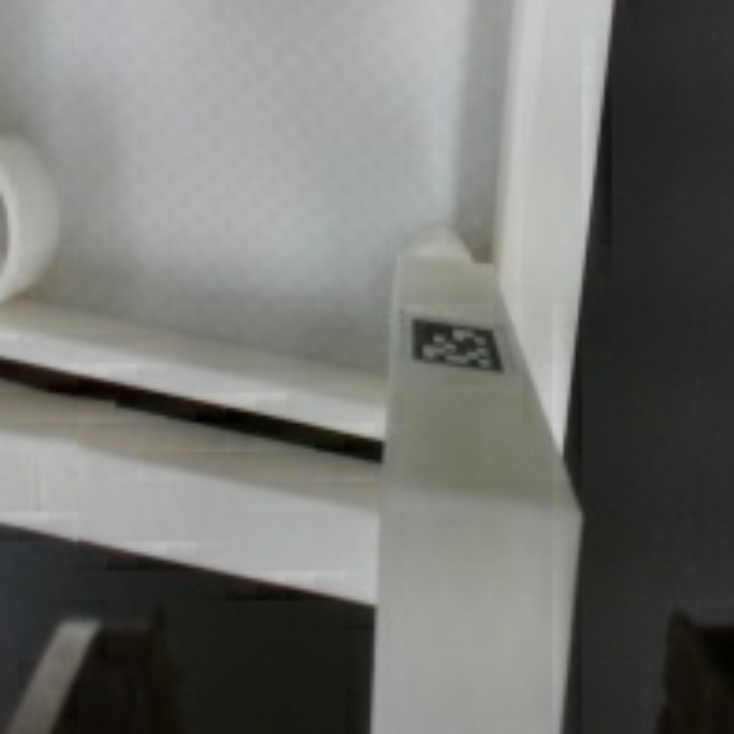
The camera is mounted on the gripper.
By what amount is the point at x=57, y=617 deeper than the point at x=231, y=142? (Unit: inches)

About 1.5 inches.

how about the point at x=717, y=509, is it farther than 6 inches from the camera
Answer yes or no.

Yes.

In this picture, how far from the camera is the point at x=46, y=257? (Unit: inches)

The point at x=46, y=257 sits about 8.9 inches away.

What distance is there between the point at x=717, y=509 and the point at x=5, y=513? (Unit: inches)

Around 10.8 inches.

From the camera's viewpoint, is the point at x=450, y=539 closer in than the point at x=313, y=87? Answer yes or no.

Yes.

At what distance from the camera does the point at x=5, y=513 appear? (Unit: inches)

Roughly 8.7 inches.

